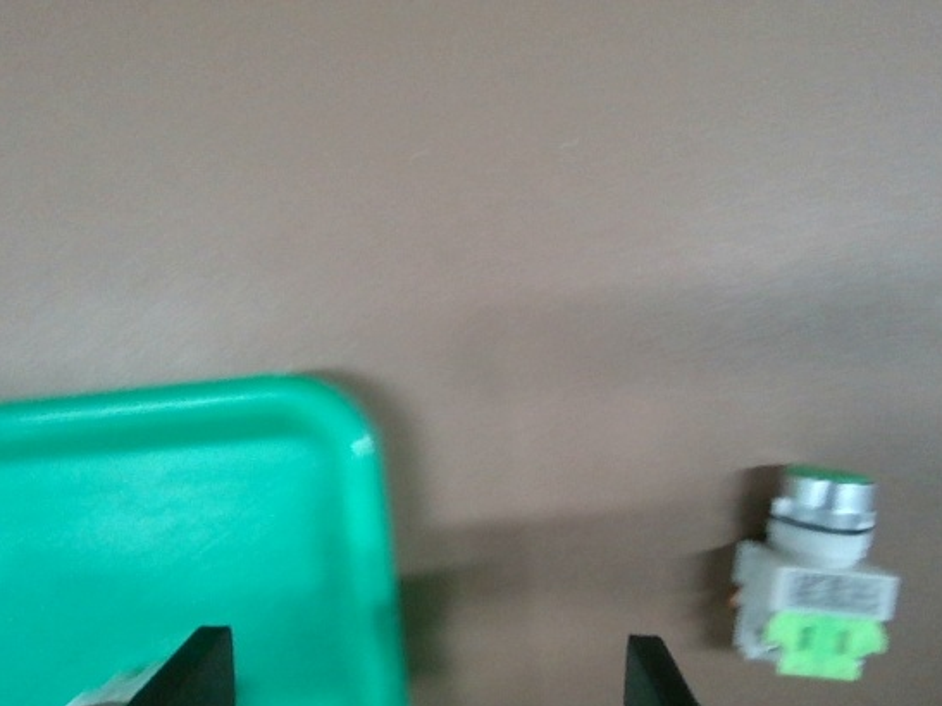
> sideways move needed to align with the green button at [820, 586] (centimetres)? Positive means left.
-11.5
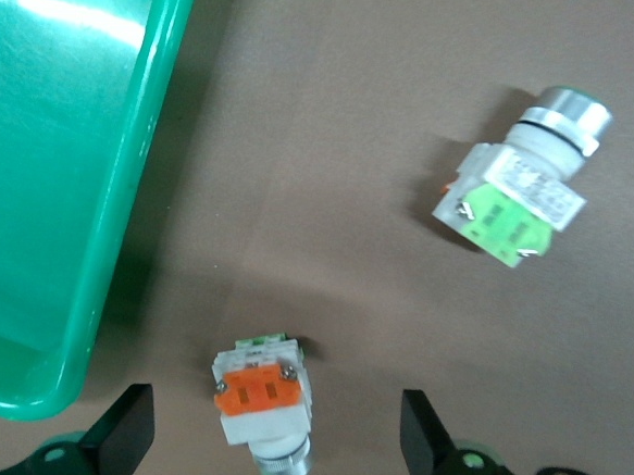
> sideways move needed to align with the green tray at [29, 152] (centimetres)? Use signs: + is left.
+10.5
